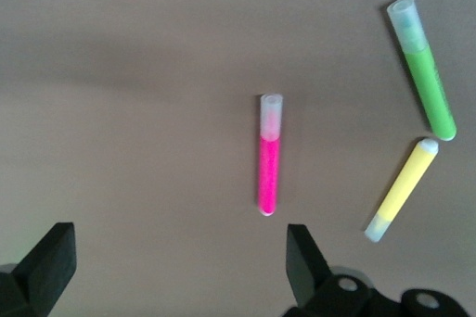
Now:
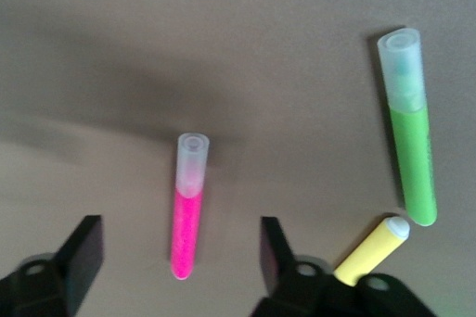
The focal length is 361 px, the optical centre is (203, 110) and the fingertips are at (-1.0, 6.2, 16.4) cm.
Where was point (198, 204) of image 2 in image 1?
[278, 146]
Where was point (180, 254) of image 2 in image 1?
[266, 192]
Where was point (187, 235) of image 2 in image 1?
[271, 174]
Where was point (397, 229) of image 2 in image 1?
[429, 147]
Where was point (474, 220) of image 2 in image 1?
out of view
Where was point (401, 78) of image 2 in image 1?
[406, 29]
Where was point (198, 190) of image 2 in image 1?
[277, 135]
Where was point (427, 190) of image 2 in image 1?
[444, 112]
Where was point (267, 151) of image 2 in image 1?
[322, 99]
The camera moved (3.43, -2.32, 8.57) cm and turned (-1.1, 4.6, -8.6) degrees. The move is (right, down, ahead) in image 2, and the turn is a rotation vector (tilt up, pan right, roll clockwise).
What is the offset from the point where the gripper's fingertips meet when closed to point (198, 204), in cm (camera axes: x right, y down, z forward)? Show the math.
Same point in image 1: (278, 146)
Lens distortion: small
With the camera's turn undone = (278, 146) rotated by (1.1, -4.6, 8.6) degrees = (243, 147)
Disparity in y = 147 − 204 = -57 px
Pixels from centre = 147 − 110 = 37 px
Depth = (focal length × move down − pixels from centre × move ahead) / disparity = (361 × (-2.32) − 37 × 8.57) / (-57) = (-837.52 − 317.09) / (-57) = -1154.61 / (-57) = 20.3 cm
Right of the camera = (x − centre x) × depth / focal length = (198 − 203) × 20.3 / 361 = -0.3 cm
Down from the camera = (y − centre y) × depth / focal length = (204 − 110) × 20.3 / 361 = 5.3 cm
From the fingertips = (right, down, depth) − fingertips = (-0.3, 5.3, 20.3) − (-1.0, 6.2, 16.4) = (0.7, -0.9, 3.9) cm
Between the fingers? no
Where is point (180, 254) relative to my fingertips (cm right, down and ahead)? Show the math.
Same point in image 1: (266, 192)
Lens distortion: small
With the camera's turn undone = (266, 192) rotated by (1.1, -4.6, 8.6) degrees = (224, 190)
Disparity in y = 190 − 254 = -64 px
Pixels from centre = 190 − 110 = 80 px
Depth = (focal length × move down − pixels from centre × move ahead) / disparity = (361 × (-2.32) − 80 × 8.57) / (-64) = (-837.52 − 685.6) / (-64) = -1523.12 / (-64) = 23.8 cm
Right of the camera = (x − centre x) × depth / focal length = (180 − 203) × 23.8 / 361 = -1.5 cm
Down from the camera = (y − centre y) × depth / focal length = (254 − 110) × 23.8 / 361 = 9.5 cm
From the fingertips = (right, down, depth) − fingertips = (-1.5, 9.5, 23.8) − (-1.0, 6.2, 16.4) = (-0.5, 3.3, 7.4) cm
Between the fingers? no
